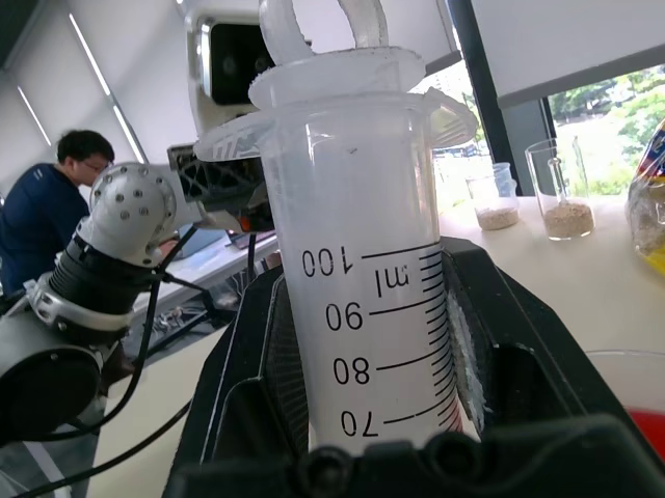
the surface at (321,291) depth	0.076 meters
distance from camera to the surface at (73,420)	0.286 meters
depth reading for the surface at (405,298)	0.076 meters
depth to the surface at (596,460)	0.054 meters
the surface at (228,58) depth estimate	0.185 meters
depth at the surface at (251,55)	0.193 meters
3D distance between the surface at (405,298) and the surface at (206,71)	0.155 meters
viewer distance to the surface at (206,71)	0.183 meters
